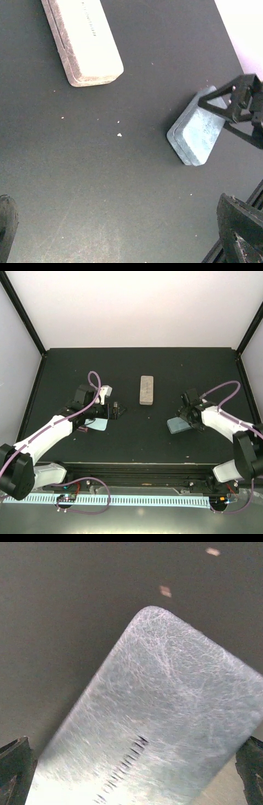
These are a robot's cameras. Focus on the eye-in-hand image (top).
### Can you see whether pixel [141, 213] or pixel [181, 147] is farther from the camera? Answer in a sentence.
The more distant is pixel [181, 147].

### What distance is there between the blue-grey case at [197, 132] and pixel [145, 40], in cm? Answer in a sentence.
They're about 18.0 cm apart.

### What distance separates the blue-grey case at [197, 132] from the camera, in cm? Answer in a sentence.
That's 34.4 cm.

### Give an estimate of the distance between pixel [85, 243] and pixel [181, 147]. [cm] Tell me briefly.
Best guess: 19.2 cm.

### Which is further off, pixel [141, 153] or pixel [85, 243]? Answer in a sentence.
The farther one is pixel [141, 153].

### From this vantage point, how far off is pixel [50, 68], in cm? Tell me briefly.
24.5 cm from the camera.

### Compute the depth of pixel [145, 40] in camera coordinates. [cm] Answer in a sentence.
Pixel [145, 40] sits about 37.2 cm away.

